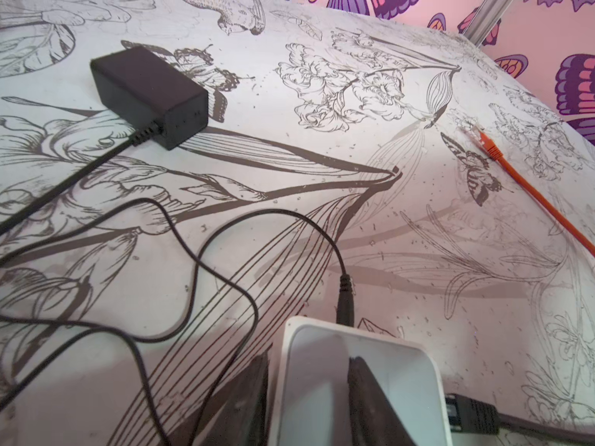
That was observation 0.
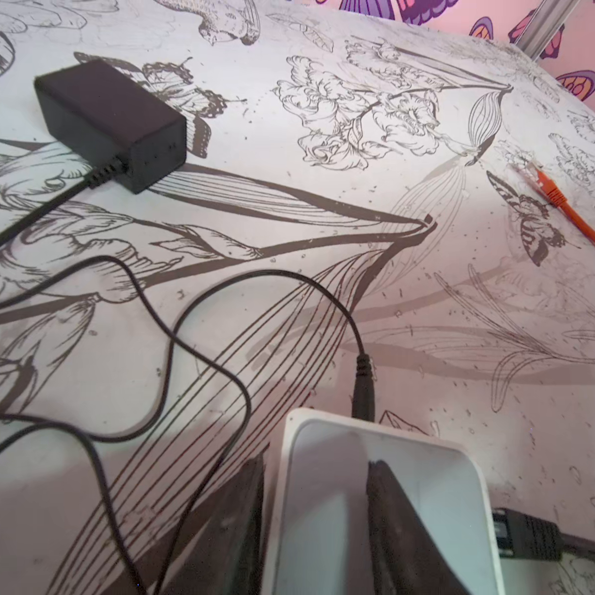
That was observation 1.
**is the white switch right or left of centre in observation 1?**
right

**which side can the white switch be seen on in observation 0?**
right

